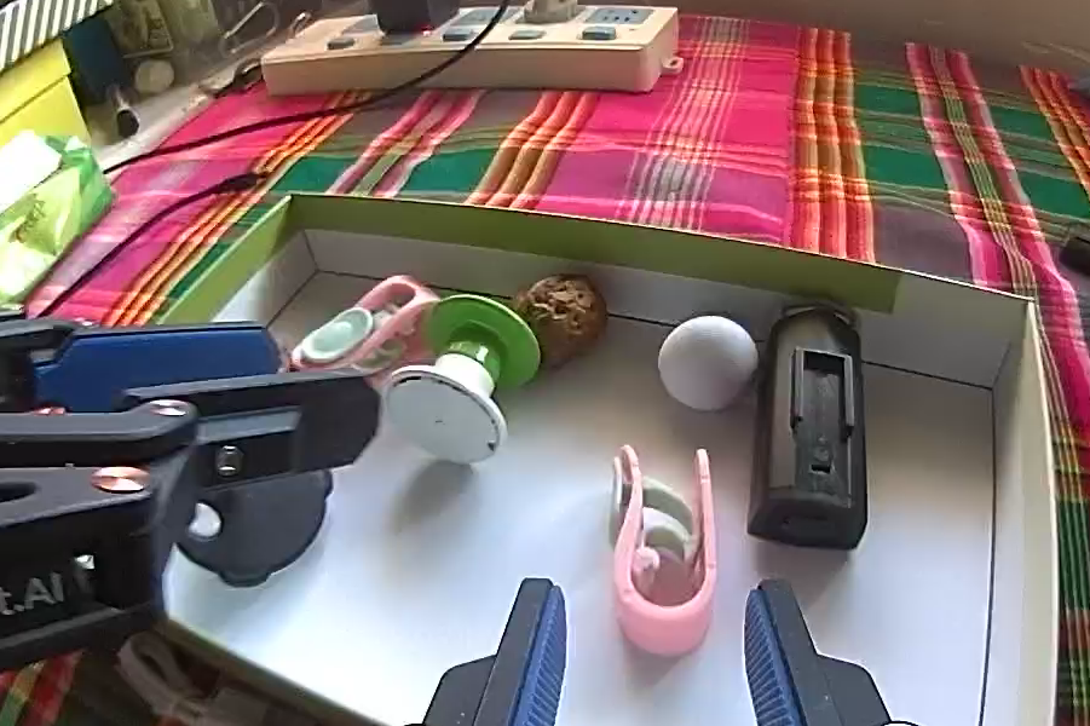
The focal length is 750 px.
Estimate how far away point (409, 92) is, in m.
0.370
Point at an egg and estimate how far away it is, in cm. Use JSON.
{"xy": [710, 359], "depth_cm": 18.6}
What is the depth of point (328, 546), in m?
0.174
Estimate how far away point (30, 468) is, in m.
0.068
